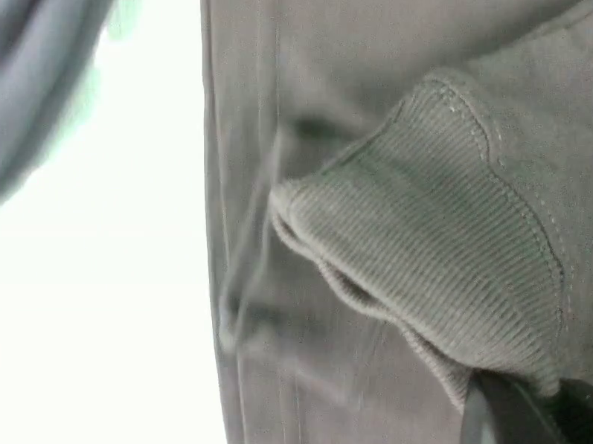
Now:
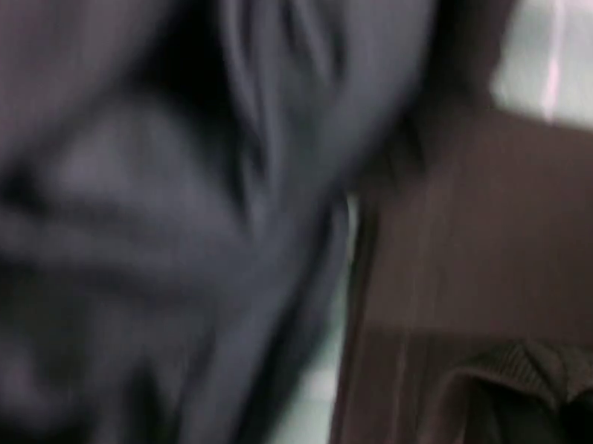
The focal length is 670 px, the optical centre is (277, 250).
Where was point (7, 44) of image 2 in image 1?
out of view
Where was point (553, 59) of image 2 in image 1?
out of view
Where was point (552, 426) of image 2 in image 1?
on the gripper
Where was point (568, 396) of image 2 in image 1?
on the gripper
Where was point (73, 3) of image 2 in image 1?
out of view
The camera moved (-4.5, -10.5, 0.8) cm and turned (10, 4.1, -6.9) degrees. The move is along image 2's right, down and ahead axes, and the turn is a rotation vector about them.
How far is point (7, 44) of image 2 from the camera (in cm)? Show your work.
In image 1: out of view, so can't triangulate
Estimated depth ≈ 9.4 cm
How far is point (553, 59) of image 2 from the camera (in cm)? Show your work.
In image 1: out of view, so can't triangulate
Estimated depth ≈ 20.6 cm
